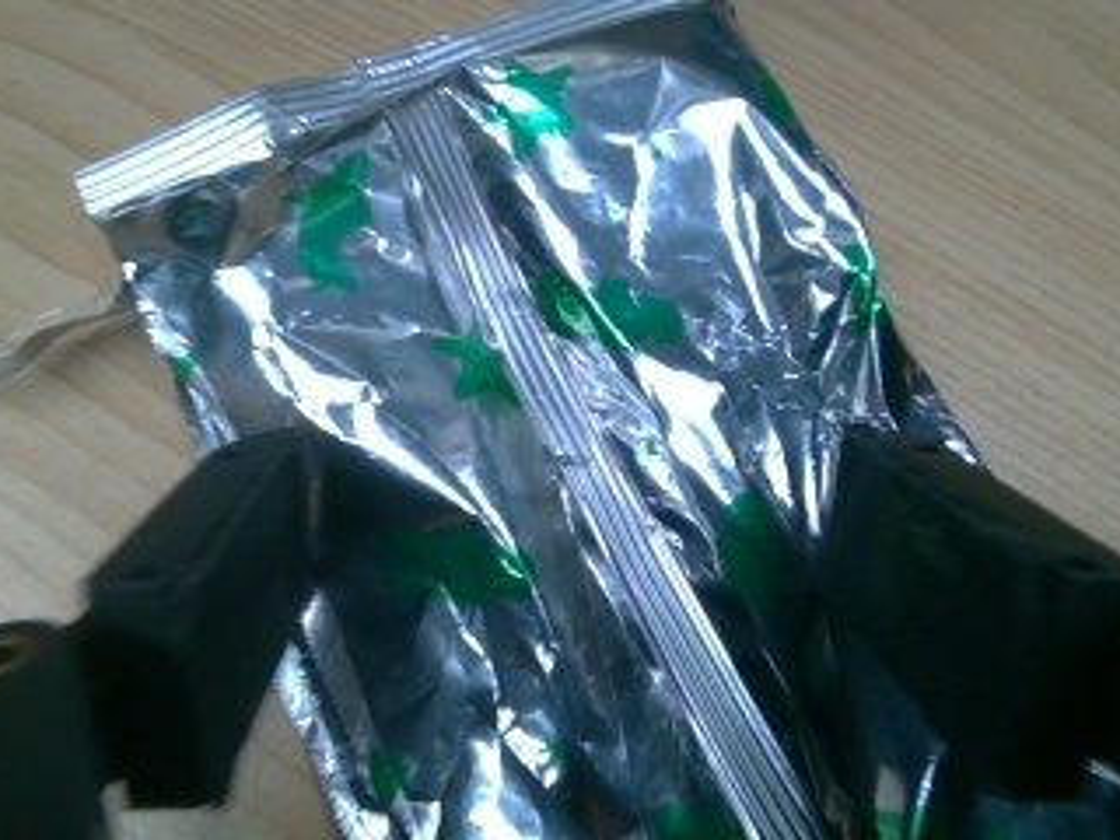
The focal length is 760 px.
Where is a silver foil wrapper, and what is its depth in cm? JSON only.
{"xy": [498, 257], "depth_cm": 9.2}
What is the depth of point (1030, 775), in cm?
6.4
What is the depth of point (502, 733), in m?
0.079
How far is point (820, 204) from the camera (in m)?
0.097
